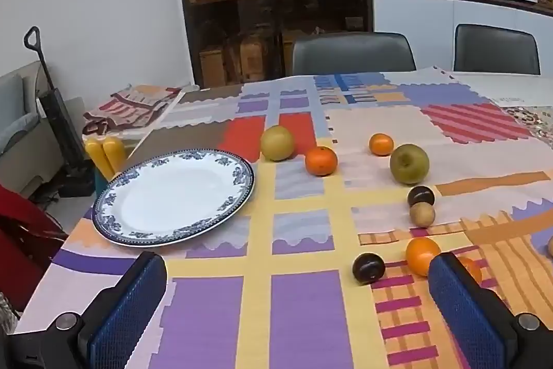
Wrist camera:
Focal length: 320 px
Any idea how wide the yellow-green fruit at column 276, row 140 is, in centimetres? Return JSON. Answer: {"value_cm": 4.7}
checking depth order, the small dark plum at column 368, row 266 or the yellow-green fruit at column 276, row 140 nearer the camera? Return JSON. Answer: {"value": "small dark plum"}
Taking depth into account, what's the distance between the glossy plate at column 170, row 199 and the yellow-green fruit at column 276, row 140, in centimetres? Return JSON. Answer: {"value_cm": 16.1}
